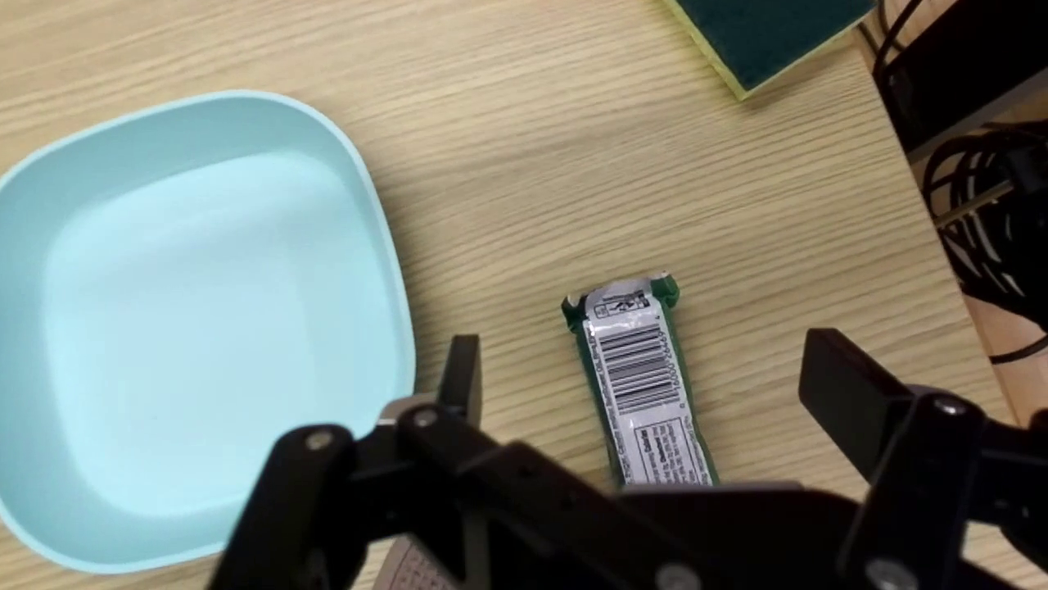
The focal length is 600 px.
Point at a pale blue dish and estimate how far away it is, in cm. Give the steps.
Position in the image: (205, 322)
Endpoints: (207, 95), (207, 553)
Apparent size = 553 - 95 = 458 px
Physical size ≈ 18.9 cm
Depth = focal length · physical size / apparent size = 600 · 18.9 / 458 = 24.8 cm
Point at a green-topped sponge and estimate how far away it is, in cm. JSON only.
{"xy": [755, 35], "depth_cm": 26.2}
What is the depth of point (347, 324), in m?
0.270
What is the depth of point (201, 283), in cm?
27.6
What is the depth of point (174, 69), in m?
0.293
